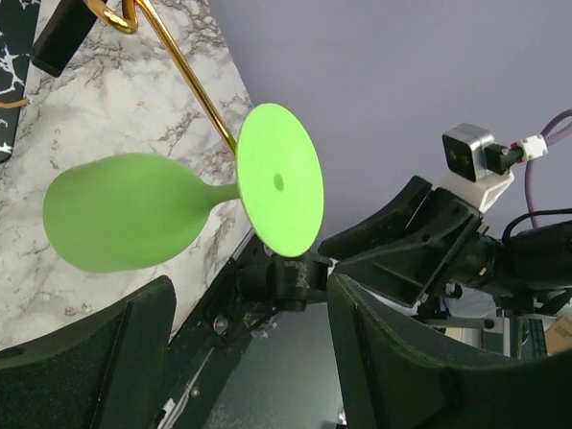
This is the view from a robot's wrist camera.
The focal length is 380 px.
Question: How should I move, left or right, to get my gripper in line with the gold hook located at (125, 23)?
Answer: left

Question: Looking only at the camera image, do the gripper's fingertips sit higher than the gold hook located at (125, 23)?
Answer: no

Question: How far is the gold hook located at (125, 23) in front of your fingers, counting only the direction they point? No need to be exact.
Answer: 5 cm

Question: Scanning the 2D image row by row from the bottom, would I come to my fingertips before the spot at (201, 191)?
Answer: yes

